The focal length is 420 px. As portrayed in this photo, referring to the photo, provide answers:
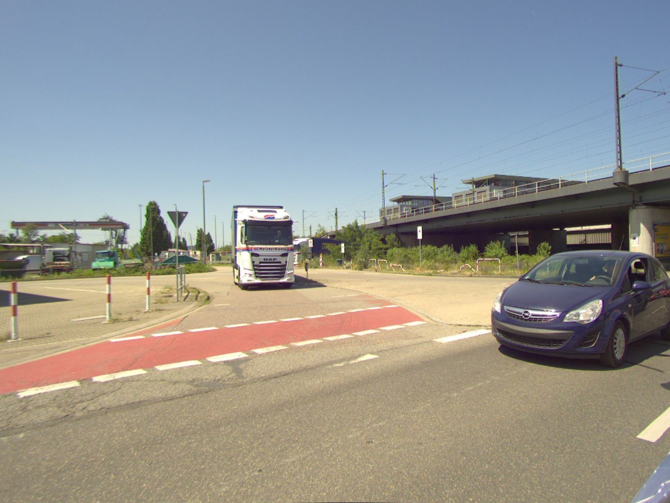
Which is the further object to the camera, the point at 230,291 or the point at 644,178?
the point at 644,178

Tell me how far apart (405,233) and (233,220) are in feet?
171

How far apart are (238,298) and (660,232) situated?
3123cm

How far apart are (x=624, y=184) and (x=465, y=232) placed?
148 ft

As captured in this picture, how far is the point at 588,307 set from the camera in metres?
5.16

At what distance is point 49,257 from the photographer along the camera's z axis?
4321 centimetres

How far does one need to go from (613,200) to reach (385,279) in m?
21.7

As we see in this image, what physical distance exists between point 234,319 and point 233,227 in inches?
509

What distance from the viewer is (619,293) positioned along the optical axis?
5.36 meters

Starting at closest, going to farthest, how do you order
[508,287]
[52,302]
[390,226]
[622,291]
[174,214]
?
[622,291] → [508,287] → [52,302] → [174,214] → [390,226]

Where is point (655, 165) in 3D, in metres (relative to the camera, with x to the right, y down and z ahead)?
(21.77, -5.64, 27.49)

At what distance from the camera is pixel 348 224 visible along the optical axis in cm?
5358

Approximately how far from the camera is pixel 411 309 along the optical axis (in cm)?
1100

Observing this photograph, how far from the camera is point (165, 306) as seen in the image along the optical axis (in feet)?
41.0

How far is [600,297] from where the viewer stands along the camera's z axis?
517 centimetres

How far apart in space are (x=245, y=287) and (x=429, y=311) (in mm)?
11679

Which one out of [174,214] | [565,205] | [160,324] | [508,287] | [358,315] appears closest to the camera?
[508,287]

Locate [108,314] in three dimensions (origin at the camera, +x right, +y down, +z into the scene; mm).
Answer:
(-5774, 1543, 10815)

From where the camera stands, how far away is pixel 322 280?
2489 cm

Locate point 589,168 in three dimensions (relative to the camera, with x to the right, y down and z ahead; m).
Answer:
(20.26, -6.32, 32.29)

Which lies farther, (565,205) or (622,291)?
(565,205)

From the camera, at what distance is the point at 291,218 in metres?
20.0

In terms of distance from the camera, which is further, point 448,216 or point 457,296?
point 448,216
